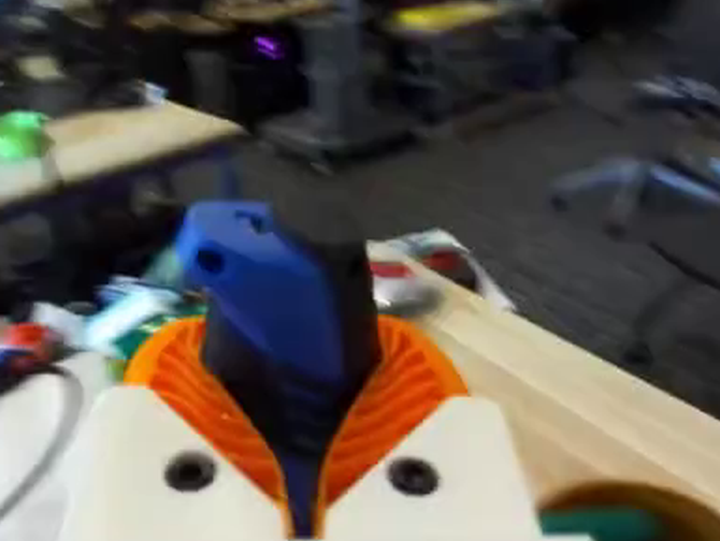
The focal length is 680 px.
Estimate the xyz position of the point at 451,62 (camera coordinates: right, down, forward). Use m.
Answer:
(0.578, -1.339, 4.533)

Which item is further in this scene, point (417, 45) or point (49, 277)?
point (417, 45)

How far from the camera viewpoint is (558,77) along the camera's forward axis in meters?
4.925

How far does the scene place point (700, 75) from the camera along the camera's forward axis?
3523 mm

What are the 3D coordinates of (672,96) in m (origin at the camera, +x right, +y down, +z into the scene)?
(1.560, -0.878, 3.672)

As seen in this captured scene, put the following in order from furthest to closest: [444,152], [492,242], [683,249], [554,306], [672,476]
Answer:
[444,152] > [492,242] > [554,306] > [683,249] > [672,476]

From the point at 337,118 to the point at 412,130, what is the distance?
47.1cm

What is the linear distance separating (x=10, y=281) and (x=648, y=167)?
8.683ft

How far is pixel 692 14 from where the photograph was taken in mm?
3462

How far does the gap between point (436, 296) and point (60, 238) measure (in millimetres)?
1910

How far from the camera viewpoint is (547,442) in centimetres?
65.7

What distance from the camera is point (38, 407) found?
28.38 inches

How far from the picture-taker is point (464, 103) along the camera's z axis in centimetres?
472.0

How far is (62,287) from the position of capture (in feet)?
7.232

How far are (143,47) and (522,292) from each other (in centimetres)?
307.3

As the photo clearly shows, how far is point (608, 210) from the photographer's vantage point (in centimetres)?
315.8

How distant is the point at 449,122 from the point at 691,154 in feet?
5.043

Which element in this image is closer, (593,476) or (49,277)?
(593,476)

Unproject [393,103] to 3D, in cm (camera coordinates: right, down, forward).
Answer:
(21.6, -112.3, 469.2)

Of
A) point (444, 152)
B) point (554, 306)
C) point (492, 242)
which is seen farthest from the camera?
point (444, 152)

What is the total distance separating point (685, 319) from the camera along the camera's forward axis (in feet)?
7.829

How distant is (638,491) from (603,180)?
2914 millimetres

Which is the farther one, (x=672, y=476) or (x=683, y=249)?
(x=683, y=249)
